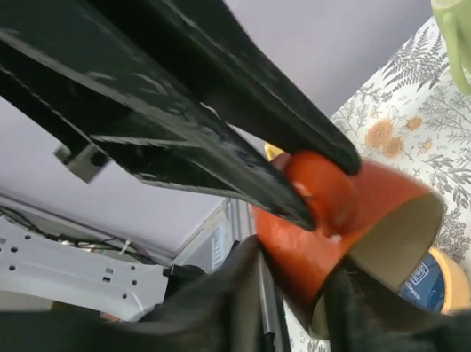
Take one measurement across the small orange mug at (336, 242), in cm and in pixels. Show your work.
Actual size: about 5.5 cm
Edges: (304, 326), (368, 161)
Apparent size = sqrt((368 - 304)^2 + (326 - 161)^2) = 177 px
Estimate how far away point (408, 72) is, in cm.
53.0
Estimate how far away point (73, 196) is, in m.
0.741
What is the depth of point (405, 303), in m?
0.082
